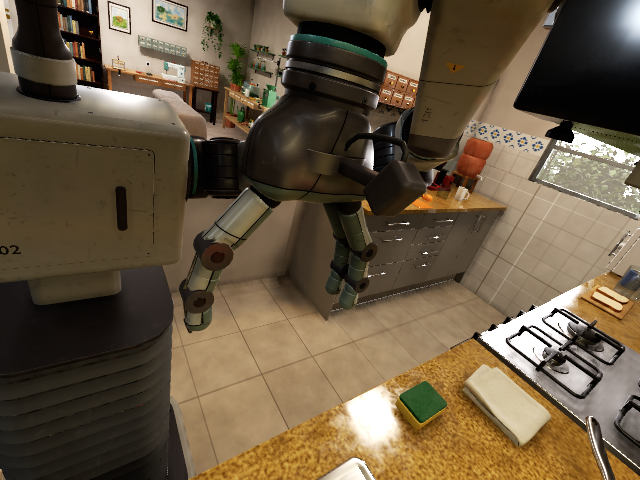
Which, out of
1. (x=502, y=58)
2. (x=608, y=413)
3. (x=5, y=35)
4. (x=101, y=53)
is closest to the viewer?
(x=502, y=58)

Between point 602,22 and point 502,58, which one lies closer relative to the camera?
point 502,58

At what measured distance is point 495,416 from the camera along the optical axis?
26.41 inches

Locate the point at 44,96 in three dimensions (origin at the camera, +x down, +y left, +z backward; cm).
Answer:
(-19.3, 37.0, -40.8)

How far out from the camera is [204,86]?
6.47 metres

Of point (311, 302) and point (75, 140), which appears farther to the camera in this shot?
point (311, 302)

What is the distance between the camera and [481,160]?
2638 mm

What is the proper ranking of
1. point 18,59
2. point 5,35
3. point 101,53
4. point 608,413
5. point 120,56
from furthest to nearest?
point 120,56, point 101,53, point 5,35, point 608,413, point 18,59

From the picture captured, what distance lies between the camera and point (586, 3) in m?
0.25

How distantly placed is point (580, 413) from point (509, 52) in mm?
965

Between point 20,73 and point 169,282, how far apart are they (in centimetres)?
174.6

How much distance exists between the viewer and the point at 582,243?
7.570 ft

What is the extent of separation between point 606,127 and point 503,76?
3090mm

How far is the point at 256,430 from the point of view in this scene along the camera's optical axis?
1388 mm

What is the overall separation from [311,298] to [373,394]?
1615 mm

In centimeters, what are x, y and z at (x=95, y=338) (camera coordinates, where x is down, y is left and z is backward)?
(17.4, 39.7, -53.7)

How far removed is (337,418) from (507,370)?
542mm

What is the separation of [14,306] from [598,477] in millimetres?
1189

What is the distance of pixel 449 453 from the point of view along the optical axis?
59.2cm

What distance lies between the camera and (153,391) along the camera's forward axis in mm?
655

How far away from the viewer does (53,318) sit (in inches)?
21.68

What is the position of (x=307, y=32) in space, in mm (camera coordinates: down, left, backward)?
(-109, 7, -160)

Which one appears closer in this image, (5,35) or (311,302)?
(5,35)
